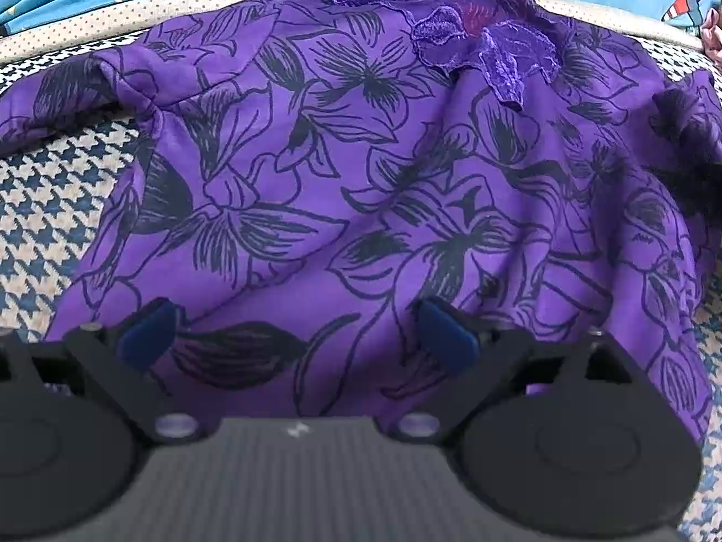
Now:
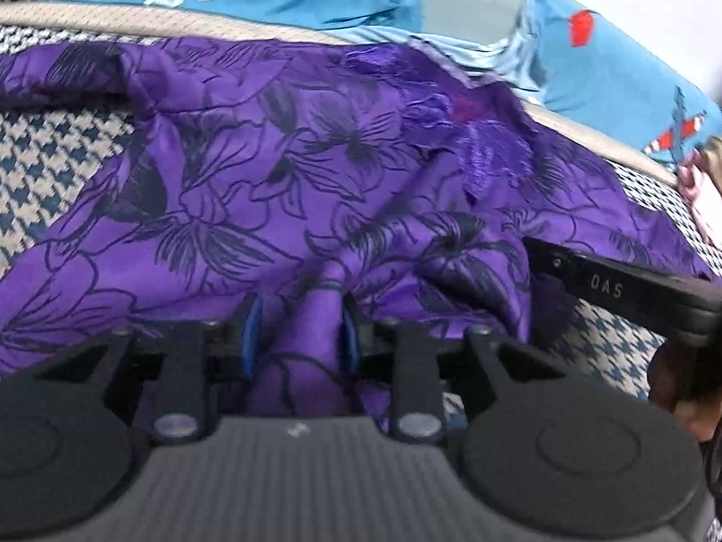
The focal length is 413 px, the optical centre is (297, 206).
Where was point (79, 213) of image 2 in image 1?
[106, 238]
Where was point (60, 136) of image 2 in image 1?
[68, 163]
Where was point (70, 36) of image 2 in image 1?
[51, 59]
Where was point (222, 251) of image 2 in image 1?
[261, 235]
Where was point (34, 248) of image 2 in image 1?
[72, 287]
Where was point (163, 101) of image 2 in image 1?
[159, 96]
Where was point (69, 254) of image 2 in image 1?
[107, 284]
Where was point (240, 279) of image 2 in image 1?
[286, 259]
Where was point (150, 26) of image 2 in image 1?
[128, 22]
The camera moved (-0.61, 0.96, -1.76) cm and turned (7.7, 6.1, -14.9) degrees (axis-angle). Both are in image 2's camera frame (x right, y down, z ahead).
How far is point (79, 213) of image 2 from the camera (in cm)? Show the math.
Same point in image 1: (106, 238)
Lens distortion: too large to triangulate
Depth by eye ≈ 20.3 cm
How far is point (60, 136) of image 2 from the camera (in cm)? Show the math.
Same point in image 1: (68, 163)
Lens distortion: too large to triangulate
Depth by eye ≈ 25.4 cm
